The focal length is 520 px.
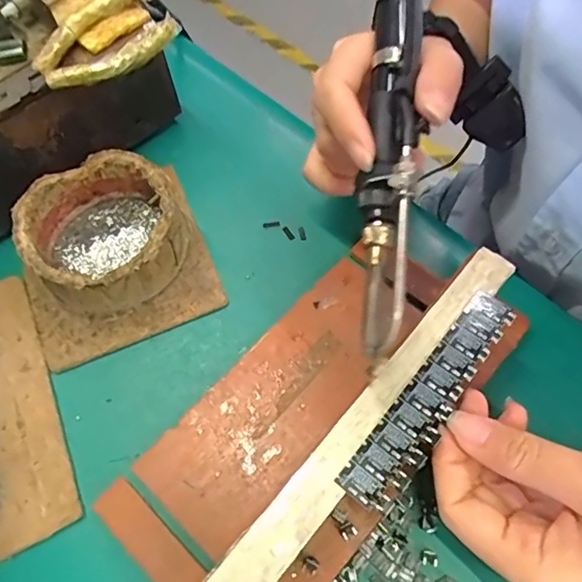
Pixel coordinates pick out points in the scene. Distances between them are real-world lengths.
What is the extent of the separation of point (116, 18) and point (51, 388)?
0.680ft

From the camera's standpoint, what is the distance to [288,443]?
0.800 ft

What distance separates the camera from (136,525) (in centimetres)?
23.3

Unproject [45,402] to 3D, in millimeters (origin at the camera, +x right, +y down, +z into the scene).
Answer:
(-125, 57, 264)

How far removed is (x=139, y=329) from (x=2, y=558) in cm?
12.0

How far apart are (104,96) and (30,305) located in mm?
127

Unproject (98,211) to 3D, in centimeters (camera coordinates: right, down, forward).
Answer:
(-11.7, -4.8, 31.6)

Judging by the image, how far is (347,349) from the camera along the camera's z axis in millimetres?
265

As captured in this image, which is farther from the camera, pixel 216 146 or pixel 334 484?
pixel 216 146

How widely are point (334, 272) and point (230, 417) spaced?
97mm

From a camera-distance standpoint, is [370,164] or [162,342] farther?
[162,342]

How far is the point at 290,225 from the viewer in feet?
1.02

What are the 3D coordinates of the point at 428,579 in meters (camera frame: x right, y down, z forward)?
(0.058, 0.122, 0.219)

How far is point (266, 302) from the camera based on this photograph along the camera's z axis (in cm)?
28.9

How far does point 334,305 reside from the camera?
27.8cm

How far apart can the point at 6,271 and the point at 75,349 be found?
9.3 centimetres

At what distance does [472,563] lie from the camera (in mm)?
221

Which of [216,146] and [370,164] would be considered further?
[216,146]

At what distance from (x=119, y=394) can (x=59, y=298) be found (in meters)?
0.07

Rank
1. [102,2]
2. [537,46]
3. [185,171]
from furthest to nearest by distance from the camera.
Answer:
1. [185,171]
2. [102,2]
3. [537,46]

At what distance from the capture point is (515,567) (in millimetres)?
180

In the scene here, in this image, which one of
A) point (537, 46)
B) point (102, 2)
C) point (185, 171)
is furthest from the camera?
point (185, 171)

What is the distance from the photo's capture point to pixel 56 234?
307 millimetres
